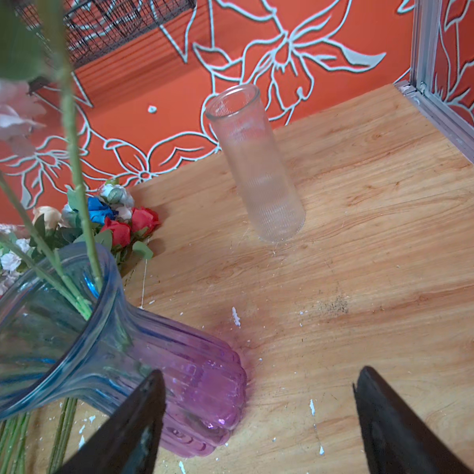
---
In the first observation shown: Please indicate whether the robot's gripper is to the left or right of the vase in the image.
Right
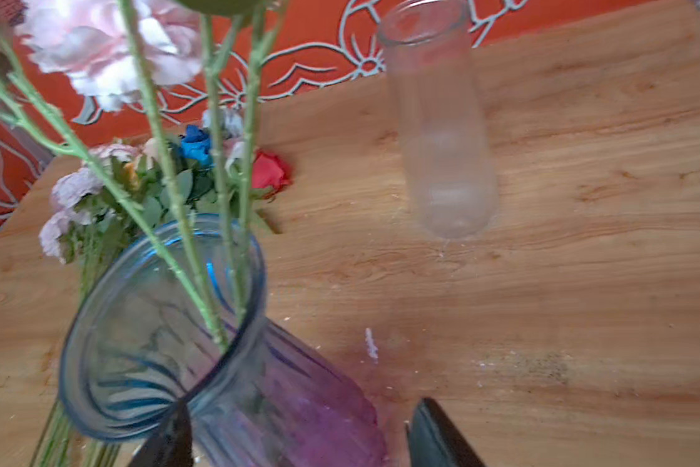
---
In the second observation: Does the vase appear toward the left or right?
Left
